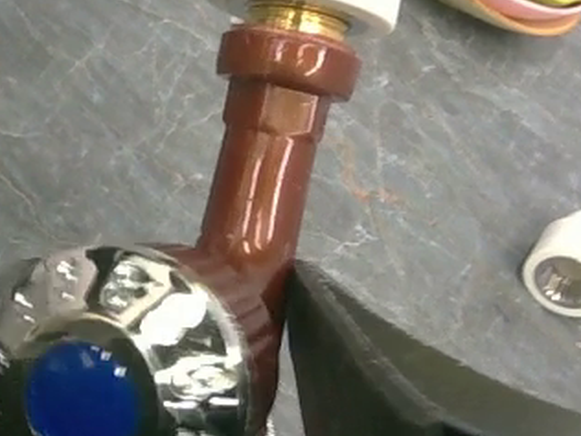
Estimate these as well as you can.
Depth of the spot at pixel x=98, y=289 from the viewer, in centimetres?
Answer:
10.4 centimetres
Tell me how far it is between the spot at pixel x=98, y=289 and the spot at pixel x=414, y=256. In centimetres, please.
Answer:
24.0 centimetres
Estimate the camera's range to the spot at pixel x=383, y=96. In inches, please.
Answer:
14.8 inches
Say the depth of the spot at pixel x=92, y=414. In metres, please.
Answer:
0.099 metres
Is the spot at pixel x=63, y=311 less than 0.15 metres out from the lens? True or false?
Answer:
True
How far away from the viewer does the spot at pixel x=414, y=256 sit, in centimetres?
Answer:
33.0 centimetres
